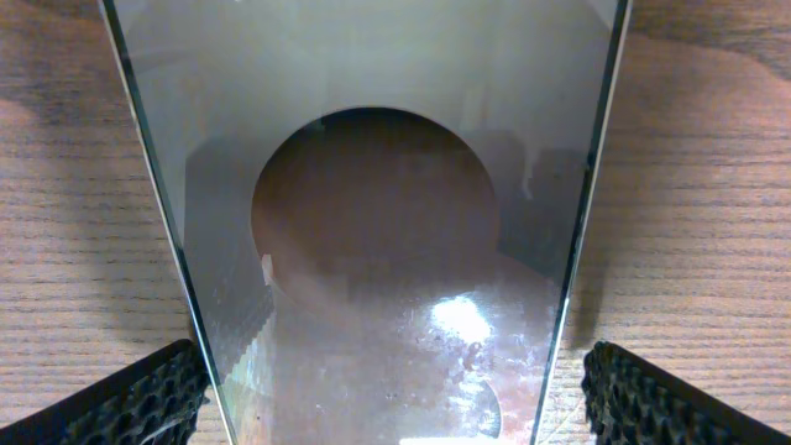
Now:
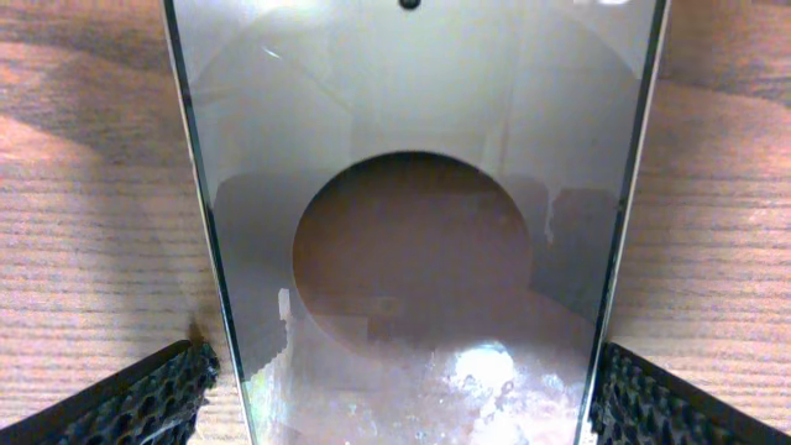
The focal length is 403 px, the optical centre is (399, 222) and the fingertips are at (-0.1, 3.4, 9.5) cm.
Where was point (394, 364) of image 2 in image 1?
[363, 327]
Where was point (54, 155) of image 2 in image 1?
out of view
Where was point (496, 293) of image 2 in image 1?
[466, 253]
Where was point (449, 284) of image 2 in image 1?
[419, 245]
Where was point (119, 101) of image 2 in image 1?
[49, 53]
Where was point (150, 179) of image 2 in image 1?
[93, 140]
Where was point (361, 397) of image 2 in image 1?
[336, 360]
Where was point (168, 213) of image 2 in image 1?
[118, 176]
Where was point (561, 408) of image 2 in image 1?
[528, 366]
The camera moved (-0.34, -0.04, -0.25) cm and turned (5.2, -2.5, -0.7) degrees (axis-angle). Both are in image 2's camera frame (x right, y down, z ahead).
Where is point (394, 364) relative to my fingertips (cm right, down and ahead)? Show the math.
Match in image 1: (363, 327)
Lens distortion: small
With the camera's turn undone = (363, 327) rotated by (-5.2, 2.5, 0.7) degrees = (378, 366)
Shift in x = 378 - 394 = -16 px
Pixels from centre = 378 - 399 = -21 px
Depth = (focal length * move right - pixels from centre * move ahead) / shift = (403 * (-0.34) - (-21) * (-0.25)) / (-16) = (-137.02 - 5.25) / (-16) = -142.27 / (-16) = 8.9 cm
Right of the camera = (x - centre x) * depth / focal length = (394 - 399) * 8.9 / 403 = -0.1 cm
Down from the camera = (y - centre y) * depth / focal length = (364 - 222) * 8.9 / 403 = 3.1 cm
From the fingertips = (right, down, depth) - fingertips = (-0.1, 3.1, 8.9) - (-0.1, 3.4, 9.5) = (0.0, -0.3, -0.6) cm
Is that point where the fingertips would close? yes
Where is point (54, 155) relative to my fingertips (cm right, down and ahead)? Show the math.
Match in image 1: out of view, so can't triangulate
Depth ≈ 7.9 cm
Right of the camera = (x - centre x) * depth / focal length = (54 - 399) * 7.9 / 403 = -6.8 cm
Down from the camera = (y - centre y) * depth / focal length = (155 - 222) * 7.9 / 403 = -1.3 cm
From the fingertips = (right, down, depth) - fingertips = (-6.8, -1.3, 7.9) - (-0.1, 3.4, 9.5) = (-6.7, -4.7, -1.6) cm
Is that point where the fingertips would close? no
